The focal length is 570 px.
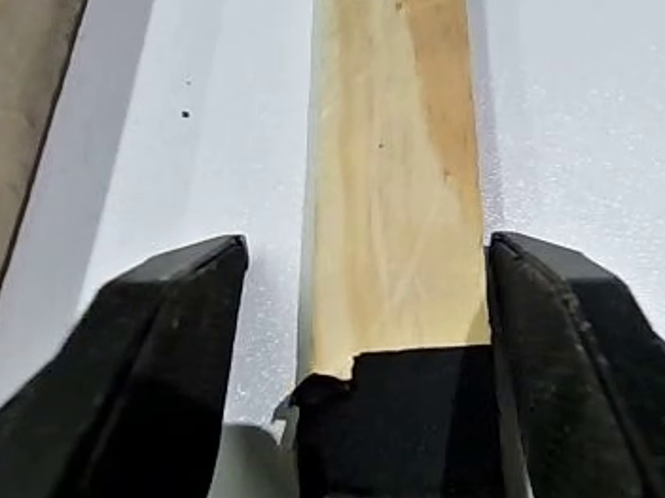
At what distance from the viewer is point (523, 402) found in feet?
0.27

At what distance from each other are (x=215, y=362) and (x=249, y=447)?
0.066ft

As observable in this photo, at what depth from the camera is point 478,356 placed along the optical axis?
8.8 cm

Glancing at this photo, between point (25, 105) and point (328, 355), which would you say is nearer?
point (328, 355)

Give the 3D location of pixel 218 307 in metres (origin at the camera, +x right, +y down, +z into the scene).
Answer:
(-0.019, 0.010, 0.096)

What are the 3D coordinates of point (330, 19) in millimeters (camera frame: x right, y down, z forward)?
(0, -44, 110)

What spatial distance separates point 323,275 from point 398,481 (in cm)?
3.3

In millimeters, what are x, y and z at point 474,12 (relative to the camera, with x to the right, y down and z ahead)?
(33, -55, 131)

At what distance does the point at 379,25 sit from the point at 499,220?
45 millimetres

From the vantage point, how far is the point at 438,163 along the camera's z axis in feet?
0.32

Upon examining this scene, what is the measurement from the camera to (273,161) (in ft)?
0.39

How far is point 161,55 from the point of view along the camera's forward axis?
129mm

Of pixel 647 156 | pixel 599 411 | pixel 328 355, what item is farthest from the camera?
pixel 647 156

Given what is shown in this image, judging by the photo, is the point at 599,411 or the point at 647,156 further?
the point at 647,156

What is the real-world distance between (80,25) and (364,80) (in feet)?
0.24

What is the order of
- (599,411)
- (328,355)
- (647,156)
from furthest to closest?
(647,156)
(328,355)
(599,411)

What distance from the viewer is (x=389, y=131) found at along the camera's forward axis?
102 millimetres

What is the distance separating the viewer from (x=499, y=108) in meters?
0.12

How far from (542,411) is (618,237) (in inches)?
2.07

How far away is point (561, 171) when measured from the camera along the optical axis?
4.57 inches

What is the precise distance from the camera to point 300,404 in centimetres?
8.9

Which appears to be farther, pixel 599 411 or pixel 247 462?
pixel 247 462
